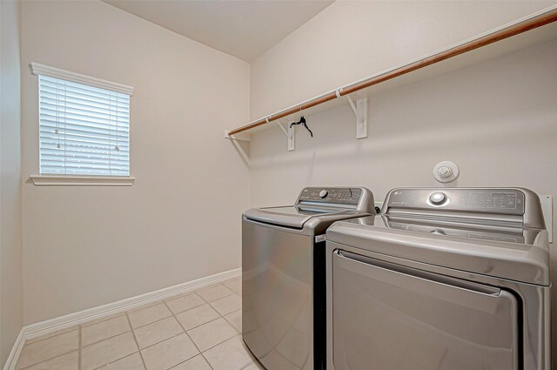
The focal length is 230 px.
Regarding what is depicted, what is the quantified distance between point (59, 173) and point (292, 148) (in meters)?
1.85

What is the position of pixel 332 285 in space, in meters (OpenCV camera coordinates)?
(0.23, 0.42, 0.96)

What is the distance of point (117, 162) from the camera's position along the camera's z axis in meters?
1.94

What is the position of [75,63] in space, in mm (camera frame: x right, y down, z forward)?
(-1550, -929, 1748)

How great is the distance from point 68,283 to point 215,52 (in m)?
2.50

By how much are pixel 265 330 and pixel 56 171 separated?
1847 mm

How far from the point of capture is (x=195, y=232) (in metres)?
2.37

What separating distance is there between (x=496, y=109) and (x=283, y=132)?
160cm

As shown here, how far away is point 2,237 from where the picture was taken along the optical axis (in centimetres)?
118

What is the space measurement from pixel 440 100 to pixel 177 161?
7.07ft

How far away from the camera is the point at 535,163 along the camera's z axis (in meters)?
1.02

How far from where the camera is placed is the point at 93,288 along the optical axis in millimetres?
1819

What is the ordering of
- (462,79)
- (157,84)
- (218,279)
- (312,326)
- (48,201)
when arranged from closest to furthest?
(312,326) < (462,79) < (48,201) < (157,84) < (218,279)

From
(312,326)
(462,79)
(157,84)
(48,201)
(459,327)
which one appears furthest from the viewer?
(157,84)

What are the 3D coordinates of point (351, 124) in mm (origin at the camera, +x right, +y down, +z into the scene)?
(551, -462, 1737)

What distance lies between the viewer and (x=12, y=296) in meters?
1.34

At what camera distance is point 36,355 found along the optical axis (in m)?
1.41

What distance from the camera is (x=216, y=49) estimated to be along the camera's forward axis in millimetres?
2521

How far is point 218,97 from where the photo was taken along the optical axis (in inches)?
100

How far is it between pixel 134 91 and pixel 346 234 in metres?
2.15

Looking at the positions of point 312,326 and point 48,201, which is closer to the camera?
point 312,326

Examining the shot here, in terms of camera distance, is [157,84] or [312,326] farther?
[157,84]
